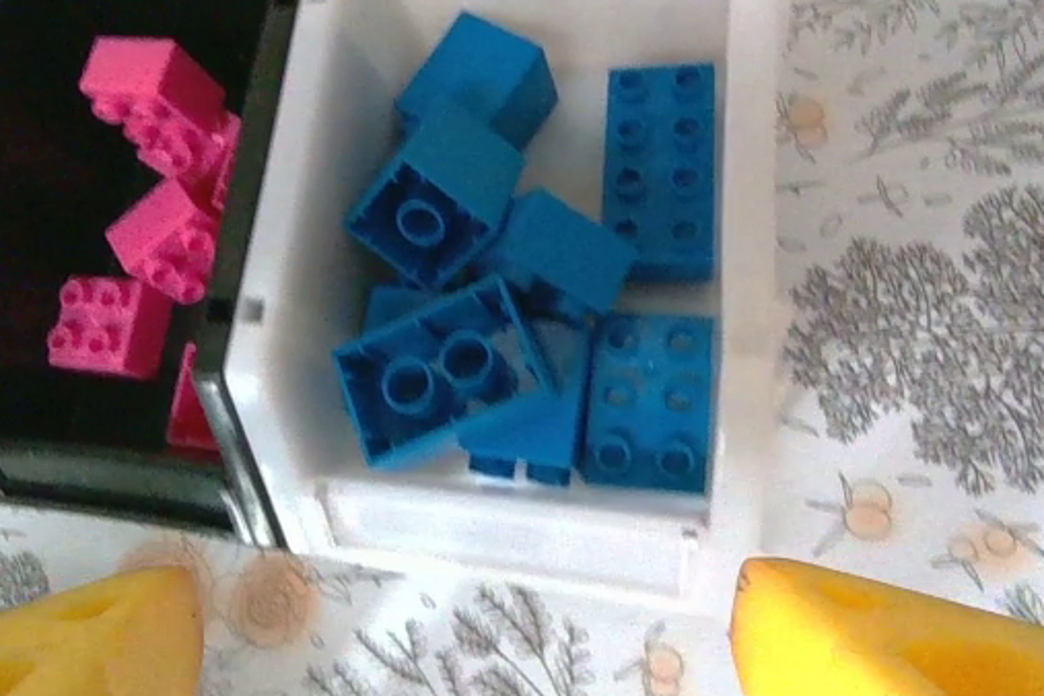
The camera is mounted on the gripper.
> What gripper opening do I need for the blue brick at [435, 206]?
~4.5cm
> Please tell me the depth of the blue brick at [435, 206] as seen from the camera.
~21.2cm
> How much distance separates the camera from the blue lego at [659, 174]?
~23.1cm
